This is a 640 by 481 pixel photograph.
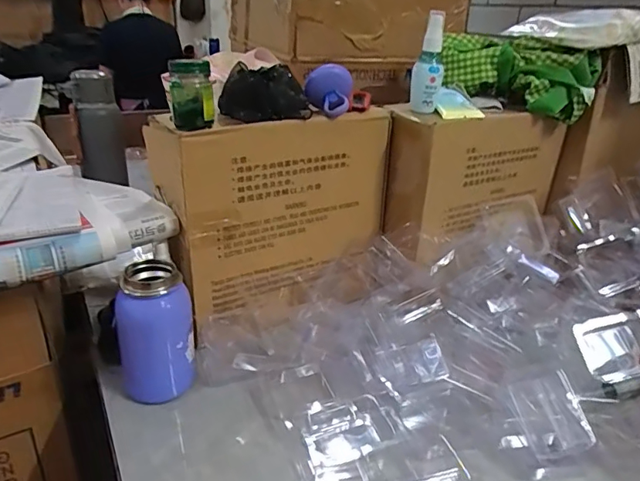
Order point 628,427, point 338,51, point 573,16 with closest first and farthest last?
point 628,427 < point 573,16 < point 338,51

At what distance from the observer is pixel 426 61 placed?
0.620 m

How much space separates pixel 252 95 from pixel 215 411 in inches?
13.70

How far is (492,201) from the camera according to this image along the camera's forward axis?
0.717 m

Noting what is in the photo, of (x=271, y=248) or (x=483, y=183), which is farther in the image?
(x=483, y=183)

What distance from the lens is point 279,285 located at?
0.646 m

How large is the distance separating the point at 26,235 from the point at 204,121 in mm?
208

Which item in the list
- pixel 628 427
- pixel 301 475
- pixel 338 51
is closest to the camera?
pixel 301 475

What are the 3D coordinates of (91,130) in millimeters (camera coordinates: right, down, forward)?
(-421, -202, 897)

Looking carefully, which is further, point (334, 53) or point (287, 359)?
point (334, 53)

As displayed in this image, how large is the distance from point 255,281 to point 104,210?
19.8 centimetres

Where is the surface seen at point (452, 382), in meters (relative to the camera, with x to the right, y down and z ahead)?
(0.146, 0.156, 0.539)

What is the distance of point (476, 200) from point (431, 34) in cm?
23.4

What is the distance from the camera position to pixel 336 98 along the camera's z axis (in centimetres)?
60.9

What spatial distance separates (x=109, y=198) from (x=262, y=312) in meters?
0.244

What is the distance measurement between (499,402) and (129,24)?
8.433ft

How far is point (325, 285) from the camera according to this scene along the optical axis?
0.684 meters

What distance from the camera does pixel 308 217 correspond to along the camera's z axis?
24.83 inches

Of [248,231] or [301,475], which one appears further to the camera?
[248,231]

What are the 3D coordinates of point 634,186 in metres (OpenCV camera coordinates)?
(0.502, -0.086, 0.784)

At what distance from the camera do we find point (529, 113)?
68.8 centimetres

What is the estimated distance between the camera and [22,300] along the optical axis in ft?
1.783

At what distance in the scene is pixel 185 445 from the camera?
18.92 inches
